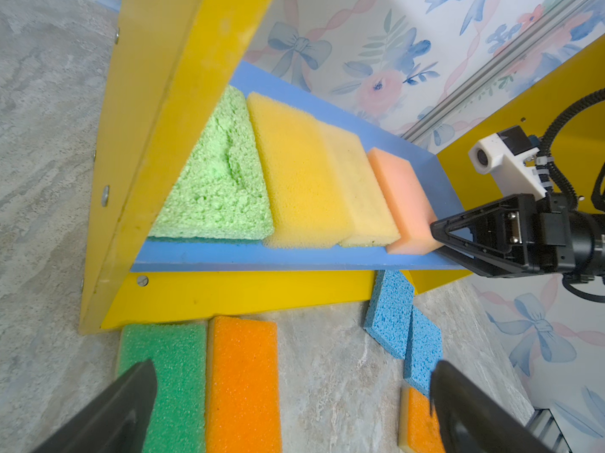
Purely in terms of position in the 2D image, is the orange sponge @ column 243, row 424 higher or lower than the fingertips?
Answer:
In the 2D image, the orange sponge @ column 243, row 424 appears lower than the fingertips.
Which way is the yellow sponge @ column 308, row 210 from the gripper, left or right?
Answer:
Hmm, right.
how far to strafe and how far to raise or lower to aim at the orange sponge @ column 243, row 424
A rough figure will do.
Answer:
2 inches to the left and 7 inches down, roughly.
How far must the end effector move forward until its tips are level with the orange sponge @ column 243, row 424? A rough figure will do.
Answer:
Approx. 3 inches.
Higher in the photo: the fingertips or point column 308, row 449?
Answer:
The fingertips are higher in the photo.
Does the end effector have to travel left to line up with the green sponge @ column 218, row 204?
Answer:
Yes
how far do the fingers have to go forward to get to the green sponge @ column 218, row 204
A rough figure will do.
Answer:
Around 3 inches to go.
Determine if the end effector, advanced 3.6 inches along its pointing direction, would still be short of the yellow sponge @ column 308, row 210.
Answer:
Yes
